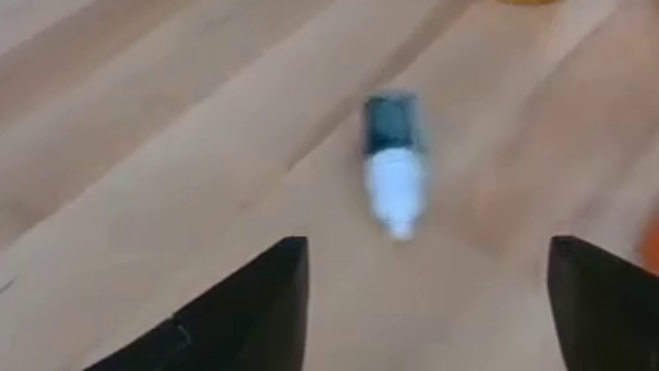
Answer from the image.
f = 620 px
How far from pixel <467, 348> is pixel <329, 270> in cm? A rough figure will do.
Straight line: 4 centimeters.
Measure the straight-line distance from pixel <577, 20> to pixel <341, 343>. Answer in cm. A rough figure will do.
About 16 centimeters.
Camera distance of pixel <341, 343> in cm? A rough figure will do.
17 centimeters or so.
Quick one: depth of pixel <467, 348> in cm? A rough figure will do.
Depth: 17 centimeters.
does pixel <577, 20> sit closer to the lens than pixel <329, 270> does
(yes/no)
no
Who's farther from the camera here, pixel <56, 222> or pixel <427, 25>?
Pixel <427, 25> lies farther out.
